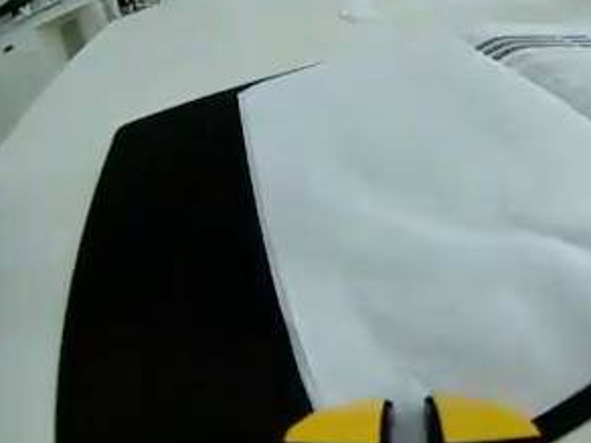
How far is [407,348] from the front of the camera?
135 millimetres

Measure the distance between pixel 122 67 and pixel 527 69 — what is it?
1.546 ft

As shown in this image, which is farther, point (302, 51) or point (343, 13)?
point (343, 13)

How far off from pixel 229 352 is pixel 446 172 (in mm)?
128

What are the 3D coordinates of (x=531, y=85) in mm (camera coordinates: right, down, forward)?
(147, -88, 233)

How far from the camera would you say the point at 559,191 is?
0.163m

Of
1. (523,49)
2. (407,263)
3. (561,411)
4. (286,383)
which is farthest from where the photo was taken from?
(523,49)

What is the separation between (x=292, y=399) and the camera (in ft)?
0.440

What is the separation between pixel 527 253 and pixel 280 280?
0.325 feet

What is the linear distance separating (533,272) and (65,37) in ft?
9.880

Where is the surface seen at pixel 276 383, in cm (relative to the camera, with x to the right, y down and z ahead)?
(-0.9, 5.5, 14.0)

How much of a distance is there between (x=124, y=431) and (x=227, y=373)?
0.049 metres

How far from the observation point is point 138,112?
0.359m

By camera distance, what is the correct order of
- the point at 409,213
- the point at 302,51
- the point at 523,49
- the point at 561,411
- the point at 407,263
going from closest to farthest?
the point at 561,411
the point at 407,263
the point at 409,213
the point at 523,49
the point at 302,51

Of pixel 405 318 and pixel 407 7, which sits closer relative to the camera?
pixel 405 318

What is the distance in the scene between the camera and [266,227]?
0.656ft

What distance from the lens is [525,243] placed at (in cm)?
15.0

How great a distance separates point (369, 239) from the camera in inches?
6.95

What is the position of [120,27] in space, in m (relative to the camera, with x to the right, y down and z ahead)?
(-0.389, -0.387, 0.776)

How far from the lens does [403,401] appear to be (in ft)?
0.398

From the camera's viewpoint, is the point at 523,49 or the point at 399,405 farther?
the point at 523,49

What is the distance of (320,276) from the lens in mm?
169

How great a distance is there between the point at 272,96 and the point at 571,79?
21.5cm
